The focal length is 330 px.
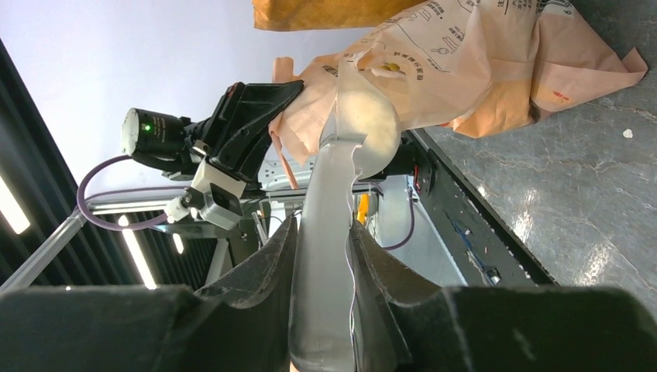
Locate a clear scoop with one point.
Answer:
(325,232)

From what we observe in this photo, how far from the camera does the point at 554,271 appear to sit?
314 millimetres

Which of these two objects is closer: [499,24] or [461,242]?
[499,24]

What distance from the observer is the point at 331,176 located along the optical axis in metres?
0.158

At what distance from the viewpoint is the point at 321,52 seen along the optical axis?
0.857m

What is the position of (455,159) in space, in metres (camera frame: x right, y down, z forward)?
(0.195, -0.042, 0.509)

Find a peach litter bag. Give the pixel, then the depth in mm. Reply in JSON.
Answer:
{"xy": [480, 70], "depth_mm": 240}

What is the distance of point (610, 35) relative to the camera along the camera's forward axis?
239 mm

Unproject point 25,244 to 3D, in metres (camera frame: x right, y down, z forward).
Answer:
(-1.829, 0.350, 2.002)

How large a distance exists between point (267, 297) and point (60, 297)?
40 millimetres

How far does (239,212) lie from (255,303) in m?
0.326

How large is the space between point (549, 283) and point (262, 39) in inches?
30.88

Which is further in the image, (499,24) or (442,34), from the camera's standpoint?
(442,34)

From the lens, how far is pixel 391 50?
0.271 meters

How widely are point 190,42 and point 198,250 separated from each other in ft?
13.994

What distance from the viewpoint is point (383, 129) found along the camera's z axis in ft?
0.598

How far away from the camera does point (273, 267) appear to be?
91 mm

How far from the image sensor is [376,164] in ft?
0.605

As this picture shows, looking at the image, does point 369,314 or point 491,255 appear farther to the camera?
point 491,255
